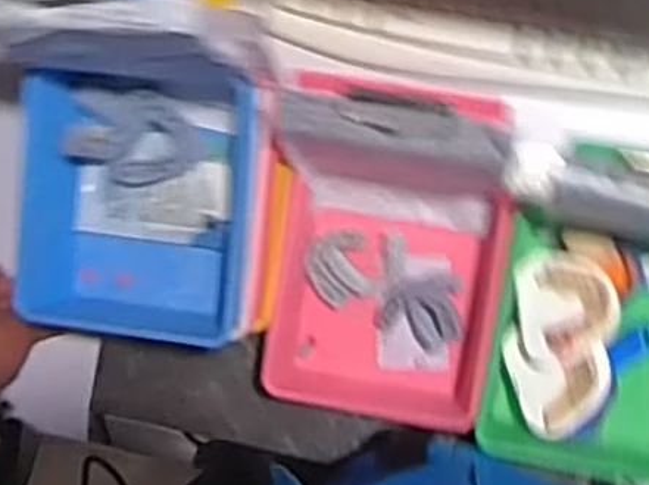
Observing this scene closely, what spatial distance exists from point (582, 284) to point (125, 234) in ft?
1.02

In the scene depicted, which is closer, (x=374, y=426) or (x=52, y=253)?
(x=52, y=253)

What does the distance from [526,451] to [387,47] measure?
0.30m

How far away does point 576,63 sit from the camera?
0.71 m

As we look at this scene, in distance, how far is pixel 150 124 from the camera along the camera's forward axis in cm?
69.4

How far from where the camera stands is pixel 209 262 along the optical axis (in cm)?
70.6

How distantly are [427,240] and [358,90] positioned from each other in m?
0.20

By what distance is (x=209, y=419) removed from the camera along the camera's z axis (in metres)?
0.79

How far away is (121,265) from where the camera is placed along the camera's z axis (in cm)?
71.7

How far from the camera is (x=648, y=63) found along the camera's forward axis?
0.71 m

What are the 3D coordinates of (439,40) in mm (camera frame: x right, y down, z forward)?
(81, -143, 734)

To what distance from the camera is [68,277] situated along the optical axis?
0.71 m

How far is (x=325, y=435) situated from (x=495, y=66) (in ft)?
0.98

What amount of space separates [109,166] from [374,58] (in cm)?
20.2

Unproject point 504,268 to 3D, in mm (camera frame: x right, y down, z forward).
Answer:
(124, 18, 709)

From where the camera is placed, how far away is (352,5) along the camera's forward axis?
2.423ft

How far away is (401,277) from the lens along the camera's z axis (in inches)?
29.45

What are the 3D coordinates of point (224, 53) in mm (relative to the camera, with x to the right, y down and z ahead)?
(-55, -104, 579)

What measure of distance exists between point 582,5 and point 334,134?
221 millimetres

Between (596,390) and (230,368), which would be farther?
(230,368)
